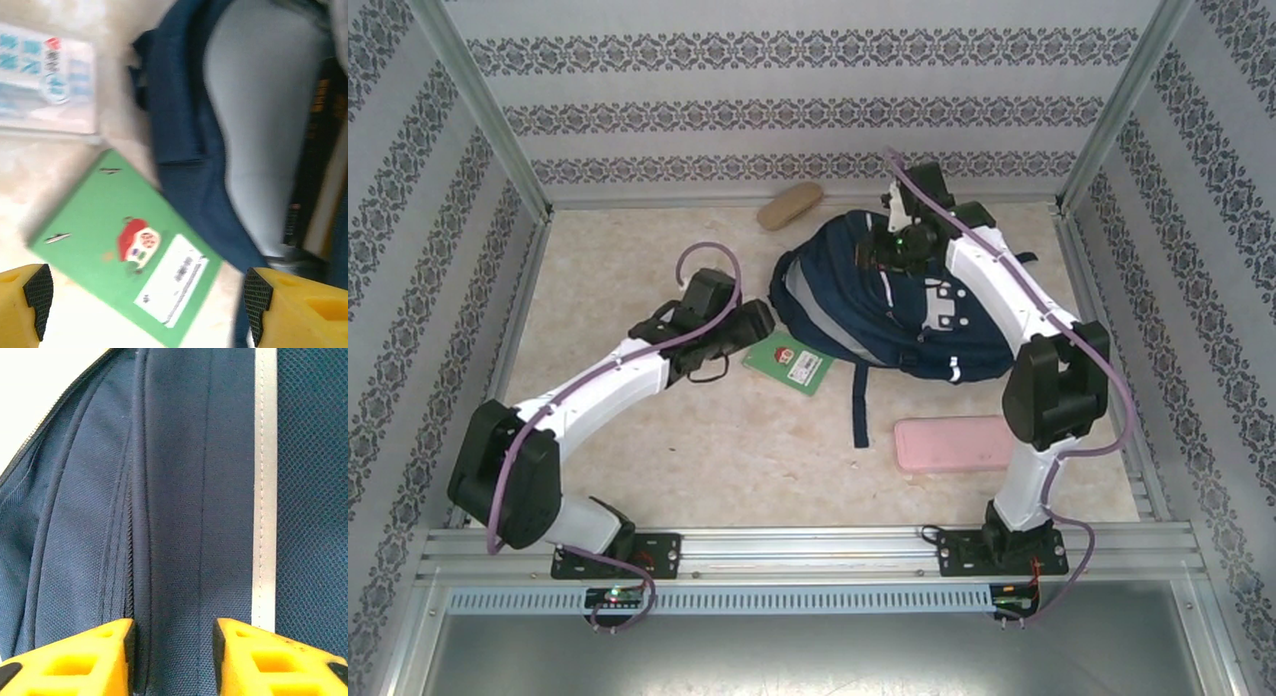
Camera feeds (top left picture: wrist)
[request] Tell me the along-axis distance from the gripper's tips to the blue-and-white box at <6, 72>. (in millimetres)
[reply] 140 millimetres more.
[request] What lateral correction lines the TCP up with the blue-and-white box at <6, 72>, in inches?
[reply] Probably 3.9 inches to the left.
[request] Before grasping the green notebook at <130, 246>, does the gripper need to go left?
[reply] Yes.
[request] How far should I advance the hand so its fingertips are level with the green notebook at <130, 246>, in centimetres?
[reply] Still 10.0 centimetres.
